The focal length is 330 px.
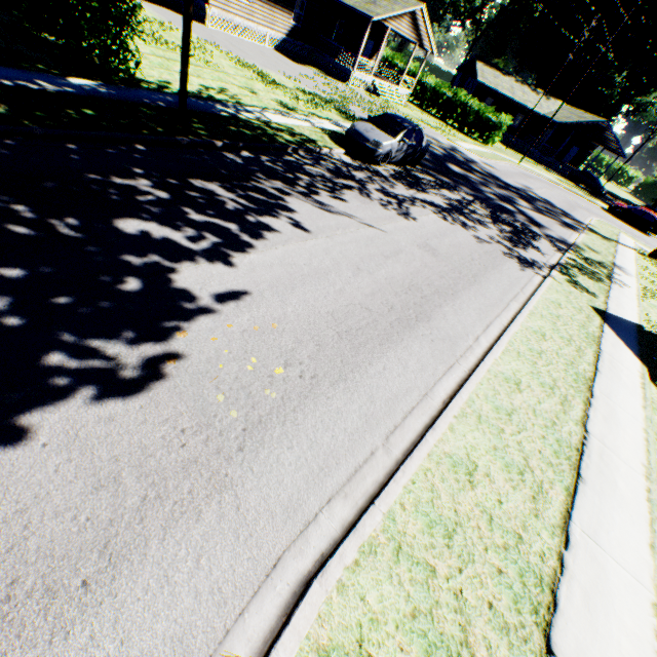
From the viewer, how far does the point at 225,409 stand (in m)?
3.92

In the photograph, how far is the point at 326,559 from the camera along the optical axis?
3.20 meters

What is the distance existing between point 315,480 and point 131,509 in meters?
1.80

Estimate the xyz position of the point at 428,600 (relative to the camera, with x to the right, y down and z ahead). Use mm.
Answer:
(980, 2657, 3215)

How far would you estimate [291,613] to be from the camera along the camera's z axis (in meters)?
2.83

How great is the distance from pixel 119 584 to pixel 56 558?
519 millimetres

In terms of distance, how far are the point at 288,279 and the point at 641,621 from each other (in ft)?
21.7

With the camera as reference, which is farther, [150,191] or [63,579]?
[150,191]

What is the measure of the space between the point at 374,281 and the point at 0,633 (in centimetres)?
668

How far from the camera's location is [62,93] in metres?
7.71

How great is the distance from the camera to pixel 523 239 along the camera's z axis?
14156mm

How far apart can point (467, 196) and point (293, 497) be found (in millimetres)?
16396

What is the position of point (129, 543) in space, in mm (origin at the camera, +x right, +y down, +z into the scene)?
(-1681, 1820, 2779)

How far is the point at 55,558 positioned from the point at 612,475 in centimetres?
750

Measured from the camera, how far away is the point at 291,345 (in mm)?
5008

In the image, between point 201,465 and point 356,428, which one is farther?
point 356,428

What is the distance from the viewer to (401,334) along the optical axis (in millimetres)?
6254

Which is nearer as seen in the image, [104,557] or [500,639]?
[104,557]

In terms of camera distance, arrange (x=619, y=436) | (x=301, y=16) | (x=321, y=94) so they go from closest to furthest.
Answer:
(x=619, y=436) → (x=321, y=94) → (x=301, y=16)

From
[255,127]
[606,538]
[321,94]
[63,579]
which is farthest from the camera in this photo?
[321,94]

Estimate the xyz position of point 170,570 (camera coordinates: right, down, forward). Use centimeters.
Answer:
(-132, 203, 276)

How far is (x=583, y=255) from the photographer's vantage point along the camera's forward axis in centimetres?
1582

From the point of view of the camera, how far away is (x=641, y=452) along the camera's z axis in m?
6.27
